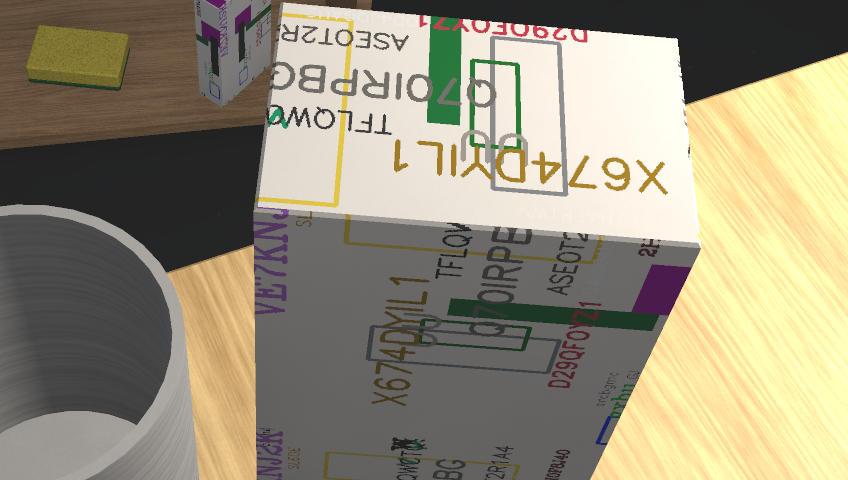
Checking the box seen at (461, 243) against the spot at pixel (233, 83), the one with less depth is the box seen at (461, 243).
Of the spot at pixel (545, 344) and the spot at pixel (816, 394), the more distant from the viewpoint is the spot at pixel (816, 394).
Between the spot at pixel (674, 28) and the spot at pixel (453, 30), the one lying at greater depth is the spot at pixel (674, 28).
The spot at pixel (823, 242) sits 49 cm from the camera.
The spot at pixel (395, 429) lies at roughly 35 cm from the camera.
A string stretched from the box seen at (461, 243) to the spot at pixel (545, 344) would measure 5 cm.
